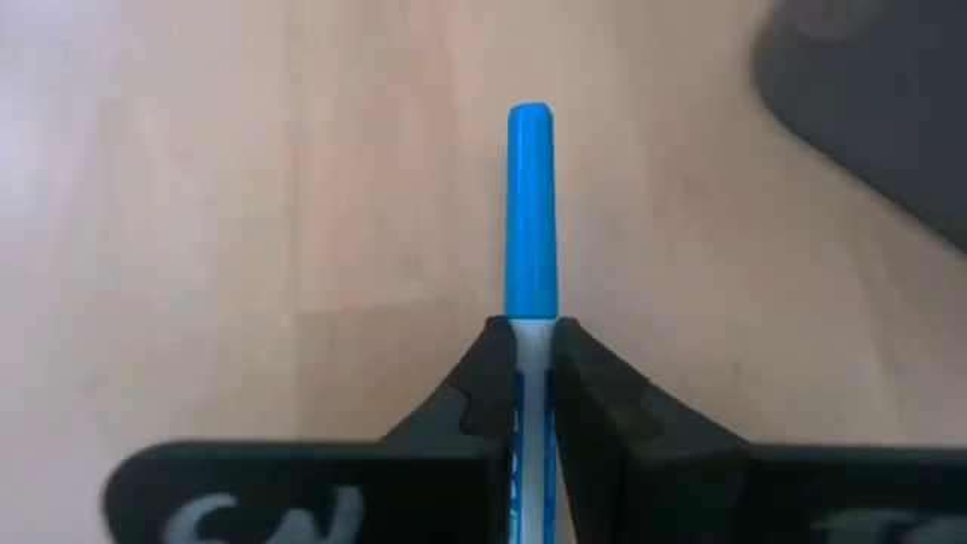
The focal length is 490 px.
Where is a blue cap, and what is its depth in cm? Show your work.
Pixel: (529, 197)
Endpoints: (506, 210), (555, 210)
Size in pixels = 555 − 506 = 49 px
Real size ≈ 1.1 cm
Depth = focal length × real size ÷ size in pixels = 490 × 1.1 ÷ 49 = 11.0 cm
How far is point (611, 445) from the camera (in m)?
0.062
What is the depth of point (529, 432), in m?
0.097
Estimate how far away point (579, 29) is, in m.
0.140
